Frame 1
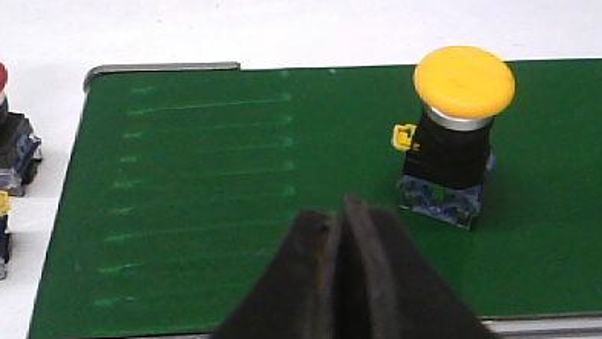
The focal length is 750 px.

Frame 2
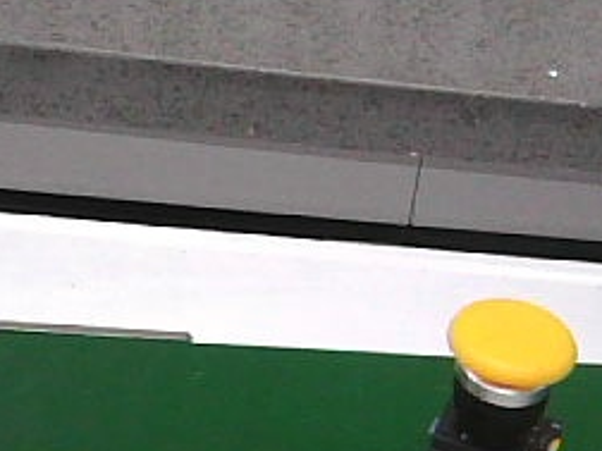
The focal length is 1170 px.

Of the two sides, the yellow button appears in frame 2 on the right.
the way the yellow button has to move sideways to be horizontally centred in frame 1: left.
